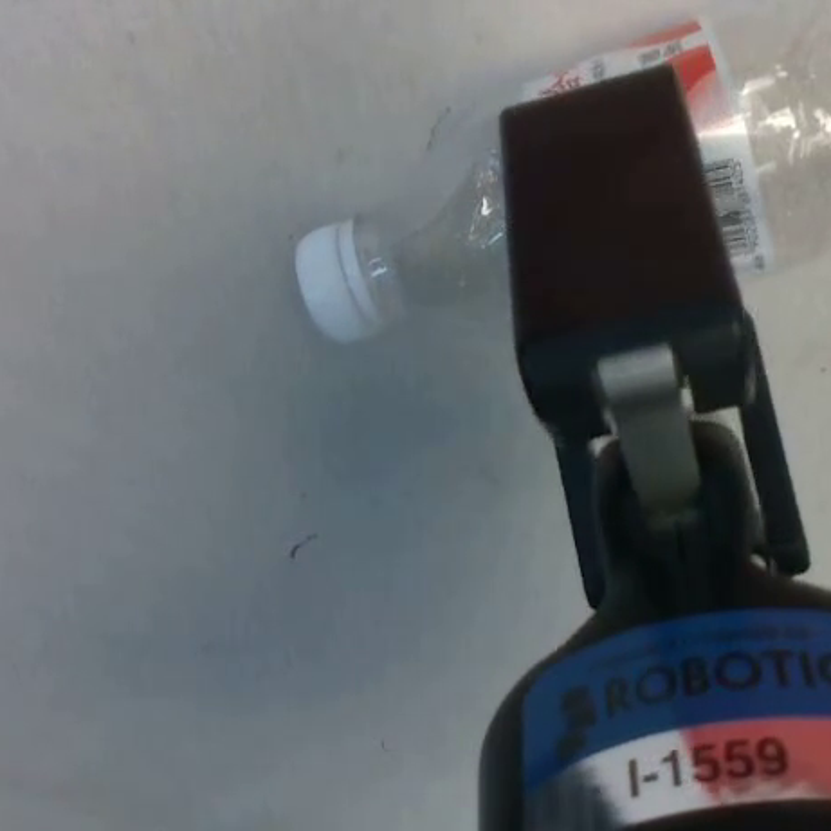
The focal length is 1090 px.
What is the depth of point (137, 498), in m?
0.39
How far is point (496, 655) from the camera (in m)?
0.45
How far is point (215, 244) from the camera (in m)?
0.33
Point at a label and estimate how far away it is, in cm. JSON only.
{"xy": [684, 45], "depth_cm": 26.1}
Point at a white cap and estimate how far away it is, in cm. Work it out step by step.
Pixel: (330, 278)
Edge pixels: (318, 230), (354, 341)
Size in the image = sqrt((354 - 318)^2 + (341 - 230)^2) = 117 px
Real size: about 3.1 cm
Distance = focal length * real size / size in the image = 1090 * 3.1 / 117 = 28.9 cm
